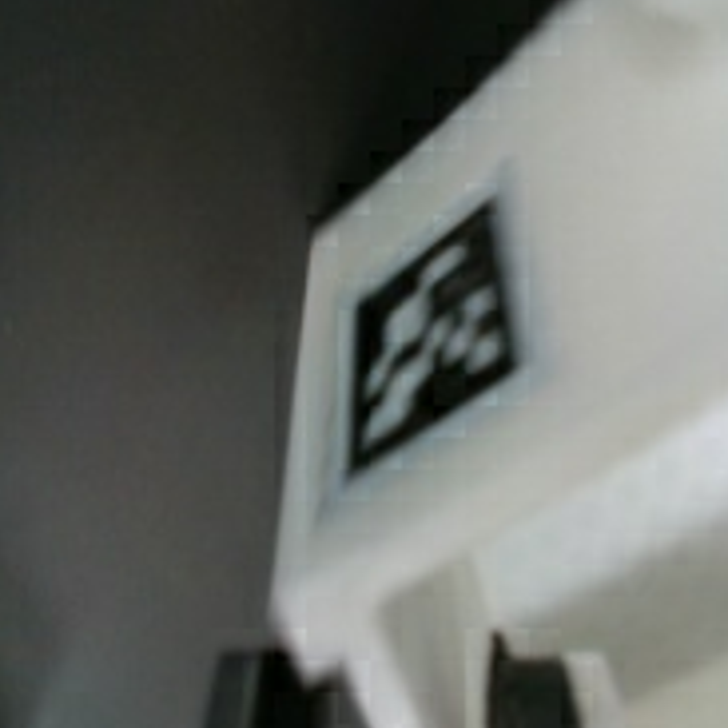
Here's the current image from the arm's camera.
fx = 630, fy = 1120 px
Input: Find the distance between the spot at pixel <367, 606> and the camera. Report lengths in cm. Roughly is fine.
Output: 7
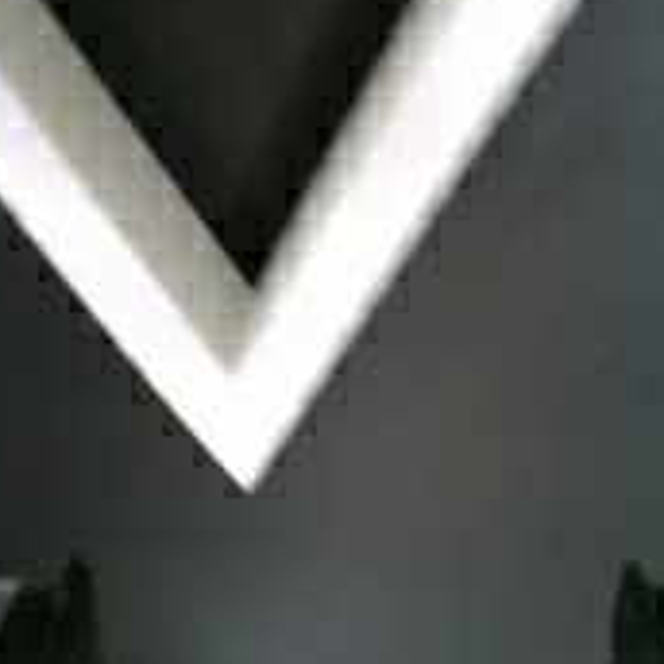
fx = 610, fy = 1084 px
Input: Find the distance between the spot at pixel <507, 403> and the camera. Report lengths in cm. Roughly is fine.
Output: 22
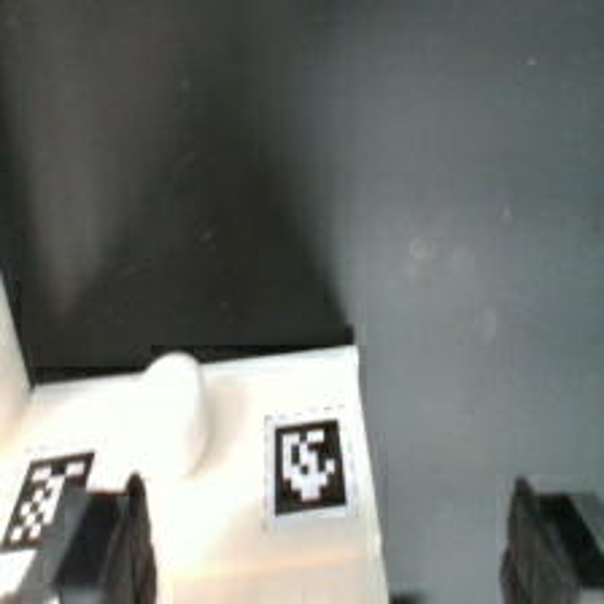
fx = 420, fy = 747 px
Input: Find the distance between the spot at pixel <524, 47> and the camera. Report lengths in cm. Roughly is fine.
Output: 12
